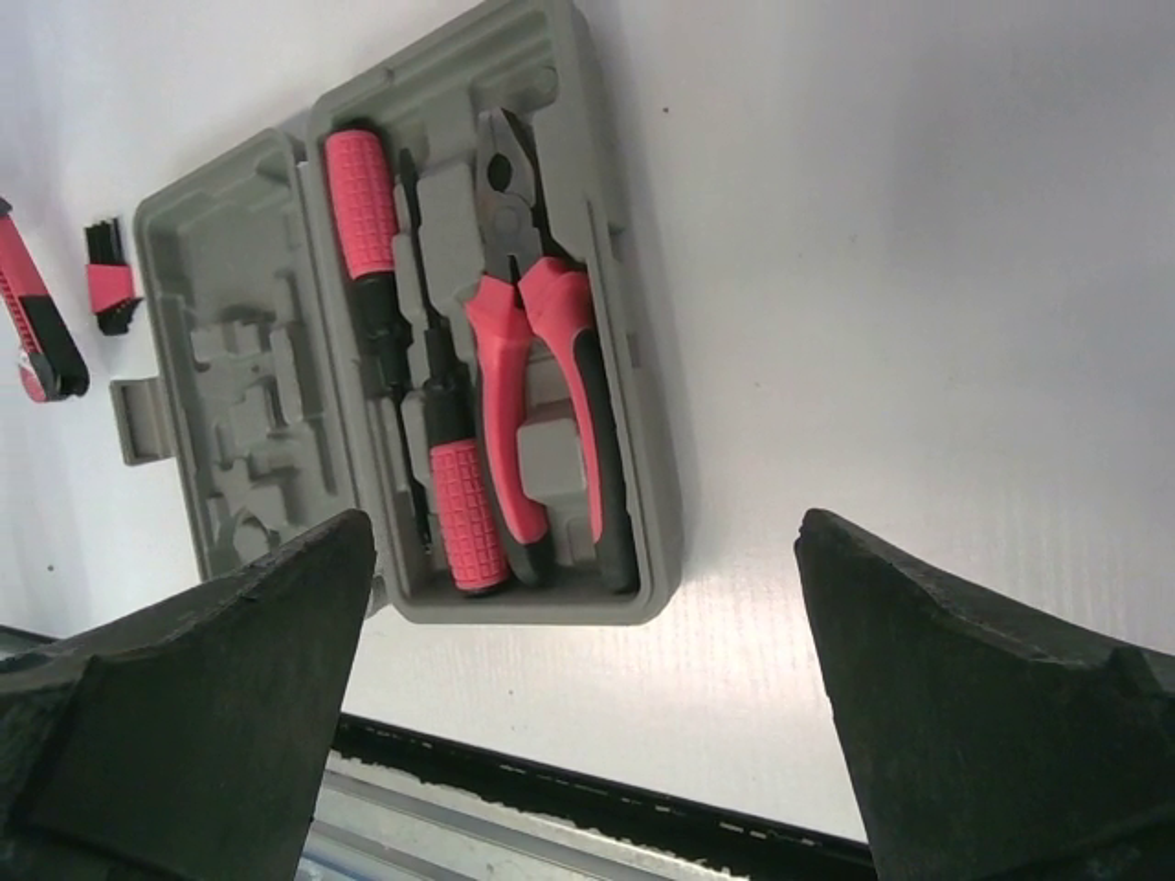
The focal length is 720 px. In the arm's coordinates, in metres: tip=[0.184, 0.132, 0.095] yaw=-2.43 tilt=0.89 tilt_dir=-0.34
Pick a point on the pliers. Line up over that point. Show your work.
Pliers: pixel (498, 364)
Where the gripper would land: (731, 456)
Gap right in the image ~ -0.074 m
Gap up in the image ~ 0.028 m
Image right, in the arm's axes = (cos(yaw), sin(yaw)) = (cos(-2.43), sin(-2.43)) = (-0.757, -0.653)
Image up, in the arm's axes = (-sin(yaw), cos(yaw)) = (0.653, -0.757)
Move = gap right * image right + gap up * image up = -0.074 * (-0.757, -0.653) + 0.028 * (0.653, -0.757) = (0.074, 0.027) m
New position = tip + move = (0.184, 0.132) + (0.074, 0.027) = (0.258, 0.159) m
Distance to move = sqrt(0.074**2 + 0.027**2) = 0.079 m
Lined up already (within 0.02 m)? 0.079 >= 0.02, so no
